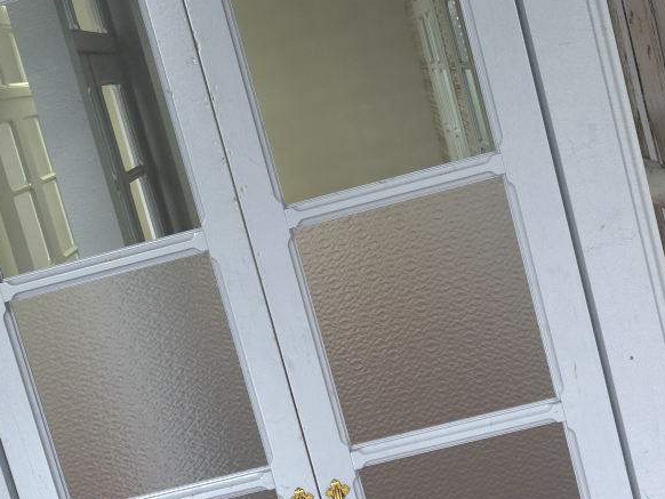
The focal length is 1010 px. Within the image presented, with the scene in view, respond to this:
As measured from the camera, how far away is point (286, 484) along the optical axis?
1757 millimetres

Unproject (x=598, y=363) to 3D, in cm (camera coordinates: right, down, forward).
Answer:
(44, 19, 172)

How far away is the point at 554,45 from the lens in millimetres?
1612

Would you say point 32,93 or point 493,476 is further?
point 493,476

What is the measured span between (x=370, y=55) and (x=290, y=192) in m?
0.26

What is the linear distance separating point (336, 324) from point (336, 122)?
0.34m

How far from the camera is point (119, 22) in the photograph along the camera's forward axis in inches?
64.0

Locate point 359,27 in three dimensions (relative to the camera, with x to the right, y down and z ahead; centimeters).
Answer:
(4, -36, 163)

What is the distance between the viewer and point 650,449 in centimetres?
173

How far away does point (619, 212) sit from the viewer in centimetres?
166

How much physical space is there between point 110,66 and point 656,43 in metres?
1.24

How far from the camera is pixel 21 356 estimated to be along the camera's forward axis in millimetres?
1722

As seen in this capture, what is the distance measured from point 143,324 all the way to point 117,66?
0.44 meters

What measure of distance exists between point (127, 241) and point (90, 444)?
1.21 ft

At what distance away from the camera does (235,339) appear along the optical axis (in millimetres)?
1719

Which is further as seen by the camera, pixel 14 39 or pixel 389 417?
pixel 389 417

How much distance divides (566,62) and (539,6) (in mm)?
98

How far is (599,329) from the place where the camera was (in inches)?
67.4

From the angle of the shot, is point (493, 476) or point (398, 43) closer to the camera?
point (398, 43)

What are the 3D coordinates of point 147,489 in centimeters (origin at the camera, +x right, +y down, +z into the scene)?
(-32, 42, 177)

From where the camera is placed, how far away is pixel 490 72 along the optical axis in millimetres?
1630
